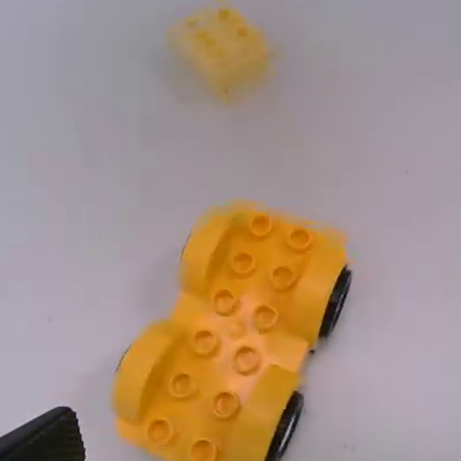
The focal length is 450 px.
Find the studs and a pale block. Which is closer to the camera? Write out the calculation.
Studs: at (247, 360), depth ≈ 15.6 cm
Pale block: at (223, 50), depth ≈ 21.4 cm
Comparison: 15.6 < 21.4
Closer to the camera: studs
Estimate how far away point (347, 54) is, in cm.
23.3
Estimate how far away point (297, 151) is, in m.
0.212
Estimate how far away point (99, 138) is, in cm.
22.3
